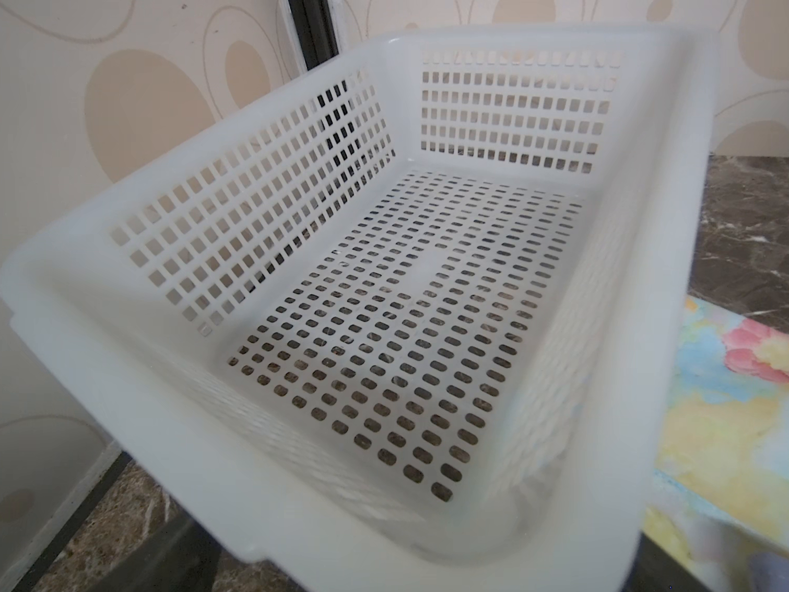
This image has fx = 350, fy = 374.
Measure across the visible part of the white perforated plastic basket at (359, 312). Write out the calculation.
Physical size: about 21.2 cm
Edge pixels: (12, 319), (677, 327)
Apparent size = sqrt((677 - 12)^2 + (327 - 319)^2) = 665 px
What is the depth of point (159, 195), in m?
0.194
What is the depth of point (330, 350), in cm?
23.0
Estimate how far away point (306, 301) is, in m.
0.261
